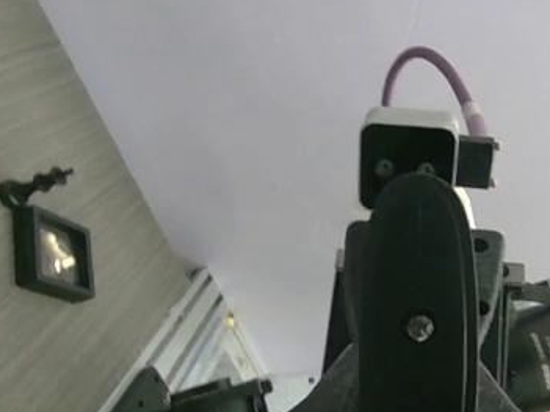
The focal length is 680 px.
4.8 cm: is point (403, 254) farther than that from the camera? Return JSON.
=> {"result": true}
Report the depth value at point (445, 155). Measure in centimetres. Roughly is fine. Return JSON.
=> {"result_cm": 29}
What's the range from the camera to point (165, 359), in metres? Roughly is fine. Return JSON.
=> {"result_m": 0.74}
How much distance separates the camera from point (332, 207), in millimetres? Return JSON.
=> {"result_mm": 828}
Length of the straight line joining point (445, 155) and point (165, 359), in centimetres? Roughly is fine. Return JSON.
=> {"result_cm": 52}
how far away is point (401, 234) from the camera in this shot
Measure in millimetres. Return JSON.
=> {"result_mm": 89}
